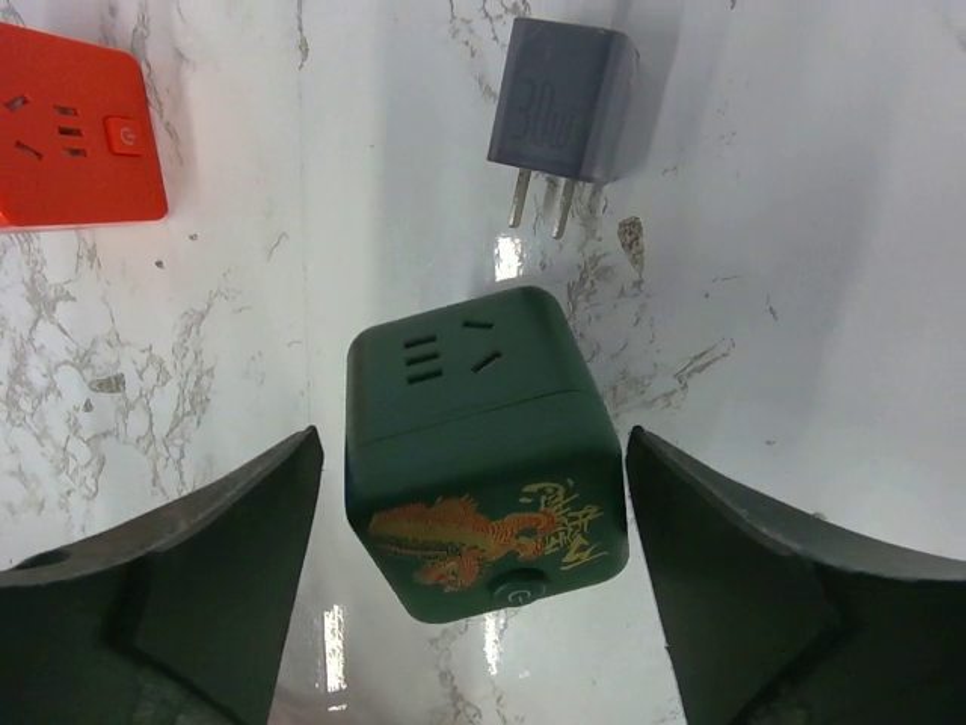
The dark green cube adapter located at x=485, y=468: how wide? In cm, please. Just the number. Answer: 5.5
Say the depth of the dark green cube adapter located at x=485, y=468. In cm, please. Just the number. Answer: 11.3
